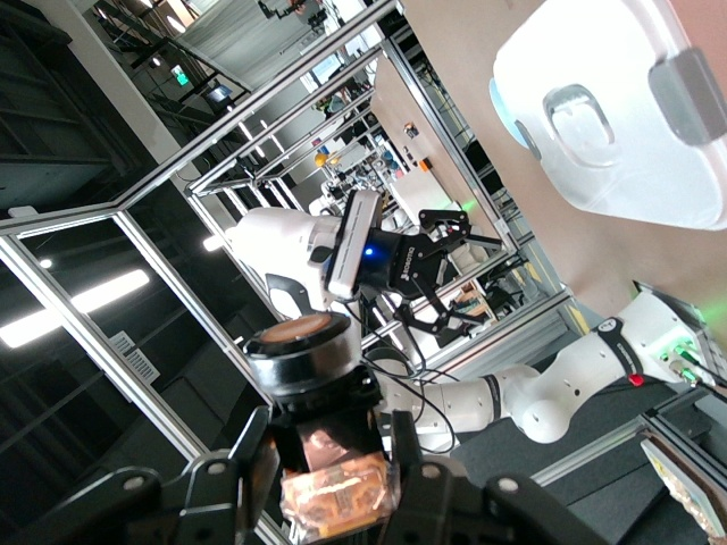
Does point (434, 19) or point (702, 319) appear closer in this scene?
point (702, 319)

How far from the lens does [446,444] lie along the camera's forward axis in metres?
0.971

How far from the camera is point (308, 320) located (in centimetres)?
15.4

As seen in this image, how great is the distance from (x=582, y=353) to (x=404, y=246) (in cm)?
67.5

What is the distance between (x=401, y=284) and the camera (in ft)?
1.460

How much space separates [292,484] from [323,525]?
16 millimetres

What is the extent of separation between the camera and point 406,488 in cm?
10.7

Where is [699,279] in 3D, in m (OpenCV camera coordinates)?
(0.562, 0.009, 0.735)

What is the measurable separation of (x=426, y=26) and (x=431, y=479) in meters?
1.372

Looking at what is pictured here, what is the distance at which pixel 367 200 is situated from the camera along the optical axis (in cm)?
45.4

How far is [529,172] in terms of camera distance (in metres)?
1.194

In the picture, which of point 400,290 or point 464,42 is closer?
point 400,290

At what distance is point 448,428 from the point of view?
94.0cm

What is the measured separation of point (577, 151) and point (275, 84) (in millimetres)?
1151

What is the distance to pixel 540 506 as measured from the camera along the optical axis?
0.327 ft

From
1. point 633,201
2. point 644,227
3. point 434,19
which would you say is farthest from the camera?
point 434,19

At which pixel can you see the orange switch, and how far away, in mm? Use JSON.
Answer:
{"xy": [339, 495], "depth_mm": 138}

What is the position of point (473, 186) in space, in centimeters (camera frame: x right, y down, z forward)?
(52.2, -42.9, 215.0)
